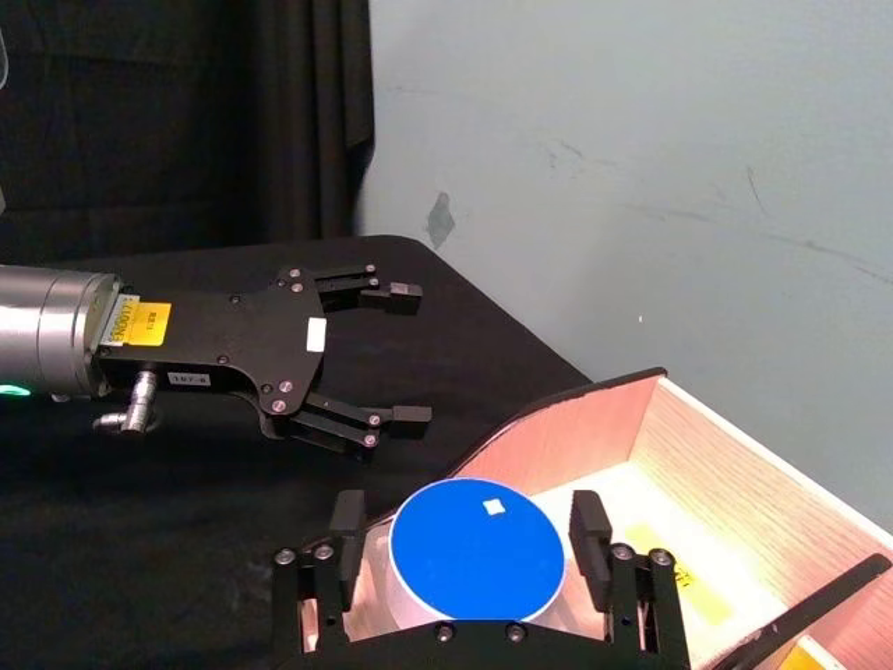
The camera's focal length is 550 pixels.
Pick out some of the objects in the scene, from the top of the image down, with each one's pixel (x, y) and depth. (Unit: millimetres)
black curtain: [127, 127]; 732 mm
wooden box: [751, 536]; 229 mm

